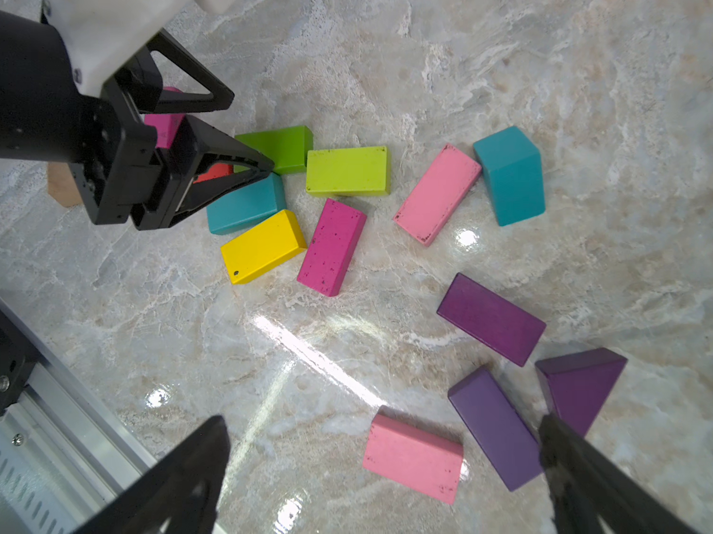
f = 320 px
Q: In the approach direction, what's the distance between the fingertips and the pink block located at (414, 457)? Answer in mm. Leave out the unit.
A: 62
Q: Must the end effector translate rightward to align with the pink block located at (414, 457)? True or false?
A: True.
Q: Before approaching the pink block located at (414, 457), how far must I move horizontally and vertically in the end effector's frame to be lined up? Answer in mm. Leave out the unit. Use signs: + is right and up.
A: [15, -109]
